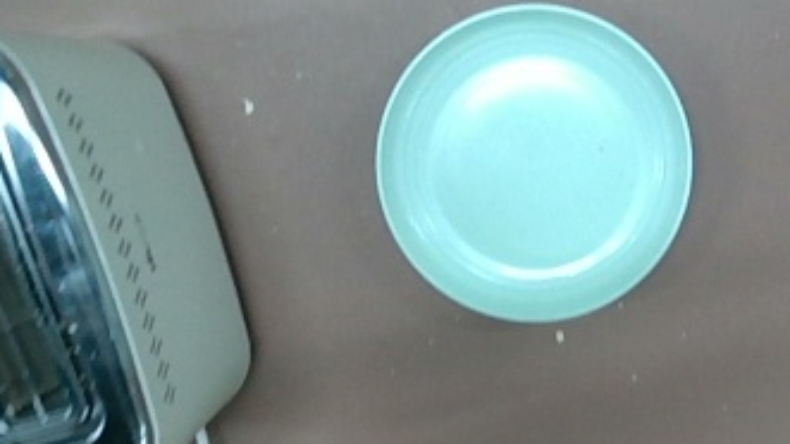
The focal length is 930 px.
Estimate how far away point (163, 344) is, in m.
0.486
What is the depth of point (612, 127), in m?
0.593
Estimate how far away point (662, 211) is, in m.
0.594
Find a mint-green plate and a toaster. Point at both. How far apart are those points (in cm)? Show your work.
Mint-green plate: pixel (535, 139), depth ≈ 59.6 cm
Toaster: pixel (27, 168), depth ≈ 42.5 cm
Difference across the image ≈ 23.7 cm
Depth difference = 59.6 − 42.5 = 17.1 cm
Total distance = √(difference across the image² + depth difference²) = √(23.7² + 17.1²) = 29.2 cm
